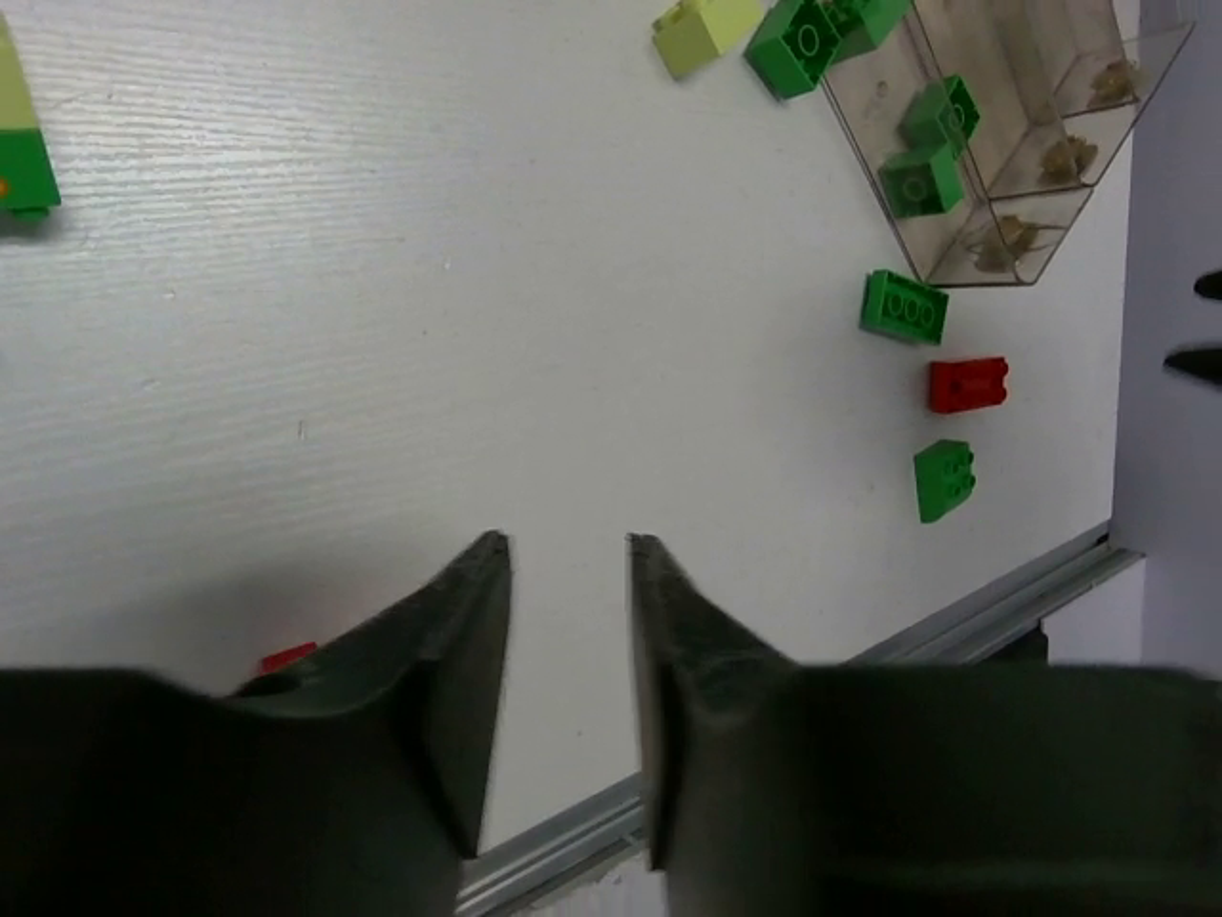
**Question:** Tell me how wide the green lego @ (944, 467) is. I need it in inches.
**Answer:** Probably around 1.4 in.

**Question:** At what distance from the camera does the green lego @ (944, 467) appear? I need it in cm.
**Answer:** 46.3 cm.

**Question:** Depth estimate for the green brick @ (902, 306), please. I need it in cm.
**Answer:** The depth is 42.9 cm.

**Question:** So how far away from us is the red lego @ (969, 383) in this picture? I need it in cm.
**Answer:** 46.3 cm or so.

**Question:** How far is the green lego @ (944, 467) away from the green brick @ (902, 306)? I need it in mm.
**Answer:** The distance is about 106 mm.

